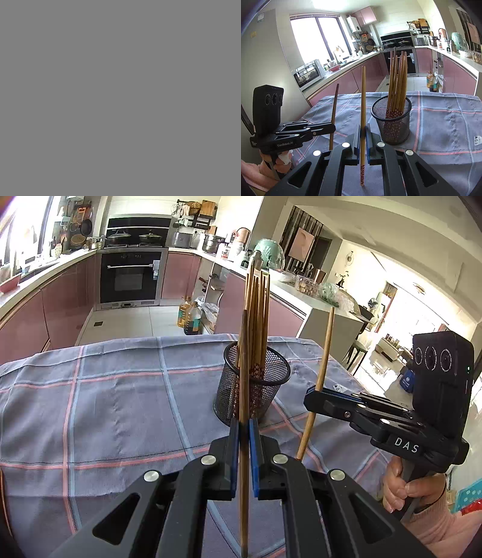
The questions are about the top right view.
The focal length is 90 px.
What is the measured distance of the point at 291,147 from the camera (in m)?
0.08

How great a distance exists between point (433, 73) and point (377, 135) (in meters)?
2.20

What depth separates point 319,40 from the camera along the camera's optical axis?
1371 millimetres

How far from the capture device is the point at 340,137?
28.7 centimetres

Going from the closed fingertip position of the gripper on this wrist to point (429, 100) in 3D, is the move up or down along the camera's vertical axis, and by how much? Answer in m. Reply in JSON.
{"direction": "up", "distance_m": 0.050}

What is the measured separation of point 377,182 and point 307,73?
105.1cm

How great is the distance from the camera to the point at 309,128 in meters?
0.13

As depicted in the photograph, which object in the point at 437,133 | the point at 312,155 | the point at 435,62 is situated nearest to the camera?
the point at 312,155

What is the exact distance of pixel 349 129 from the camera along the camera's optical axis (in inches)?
12.10

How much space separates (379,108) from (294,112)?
0.60 meters

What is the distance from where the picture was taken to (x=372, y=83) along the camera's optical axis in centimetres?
173.8

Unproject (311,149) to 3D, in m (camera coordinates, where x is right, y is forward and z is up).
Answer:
(-0.181, 0.268, -0.164)

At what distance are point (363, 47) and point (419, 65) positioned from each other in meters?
1.61

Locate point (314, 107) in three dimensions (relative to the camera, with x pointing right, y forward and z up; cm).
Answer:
(-29.8, 53.5, -2.3)

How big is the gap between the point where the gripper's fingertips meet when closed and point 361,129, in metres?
0.02

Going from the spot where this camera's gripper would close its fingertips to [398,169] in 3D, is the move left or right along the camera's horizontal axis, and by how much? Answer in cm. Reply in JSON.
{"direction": "right", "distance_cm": 2.4}

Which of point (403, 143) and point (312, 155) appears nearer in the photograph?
point (312, 155)

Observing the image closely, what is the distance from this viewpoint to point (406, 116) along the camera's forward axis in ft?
0.53

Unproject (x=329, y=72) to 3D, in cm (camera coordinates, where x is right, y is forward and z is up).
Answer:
(-45.2, 120.3, 44.6)

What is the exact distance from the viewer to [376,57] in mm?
1944

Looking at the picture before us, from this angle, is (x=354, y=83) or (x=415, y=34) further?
(x=415, y=34)

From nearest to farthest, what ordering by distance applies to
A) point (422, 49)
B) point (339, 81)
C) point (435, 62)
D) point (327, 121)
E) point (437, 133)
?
point (437, 133) → point (327, 121) → point (339, 81) → point (435, 62) → point (422, 49)

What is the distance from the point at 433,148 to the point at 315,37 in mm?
2090

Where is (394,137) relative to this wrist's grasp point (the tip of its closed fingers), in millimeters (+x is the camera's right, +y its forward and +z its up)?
(73, 63, -39)

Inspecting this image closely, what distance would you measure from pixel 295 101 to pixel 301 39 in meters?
1.32

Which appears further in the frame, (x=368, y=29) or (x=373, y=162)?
(x=368, y=29)

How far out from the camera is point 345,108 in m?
0.43
